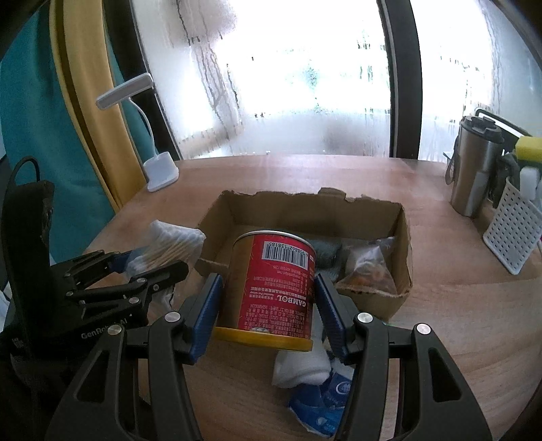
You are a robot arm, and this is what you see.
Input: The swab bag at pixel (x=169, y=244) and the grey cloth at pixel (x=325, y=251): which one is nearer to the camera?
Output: swab bag
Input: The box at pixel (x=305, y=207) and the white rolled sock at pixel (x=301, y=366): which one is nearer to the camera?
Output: white rolled sock
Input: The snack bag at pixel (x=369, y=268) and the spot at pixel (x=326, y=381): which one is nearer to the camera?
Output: spot at pixel (x=326, y=381)
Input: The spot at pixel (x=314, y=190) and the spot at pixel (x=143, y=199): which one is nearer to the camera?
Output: spot at pixel (x=314, y=190)
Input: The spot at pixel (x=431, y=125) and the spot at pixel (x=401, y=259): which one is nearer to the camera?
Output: spot at pixel (x=401, y=259)
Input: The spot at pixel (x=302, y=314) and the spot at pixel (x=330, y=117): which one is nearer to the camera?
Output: spot at pixel (x=302, y=314)
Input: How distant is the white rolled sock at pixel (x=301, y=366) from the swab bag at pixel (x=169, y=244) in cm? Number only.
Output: 16.0
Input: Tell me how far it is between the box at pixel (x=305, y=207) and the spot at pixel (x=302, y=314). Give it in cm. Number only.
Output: 19.3
